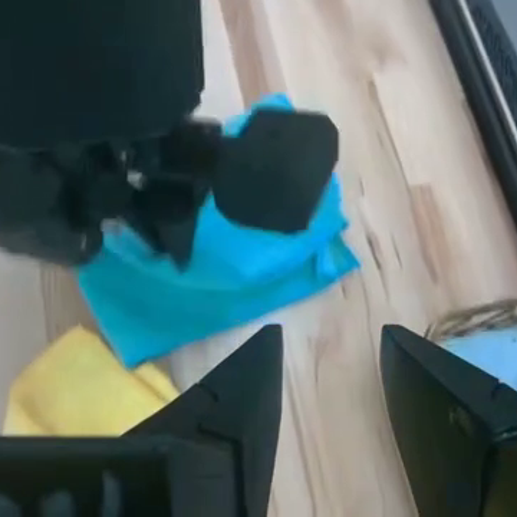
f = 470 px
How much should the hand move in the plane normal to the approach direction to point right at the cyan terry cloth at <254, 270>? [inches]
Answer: Move 1.4 in left and 2.8 in down.
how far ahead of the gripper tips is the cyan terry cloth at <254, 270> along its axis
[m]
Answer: 0.219 m.
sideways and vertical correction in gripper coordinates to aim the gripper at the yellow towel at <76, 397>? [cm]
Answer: The gripper should go 14.8 cm left and 13.3 cm down.
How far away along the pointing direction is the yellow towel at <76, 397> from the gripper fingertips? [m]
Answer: 0.155 m or so.
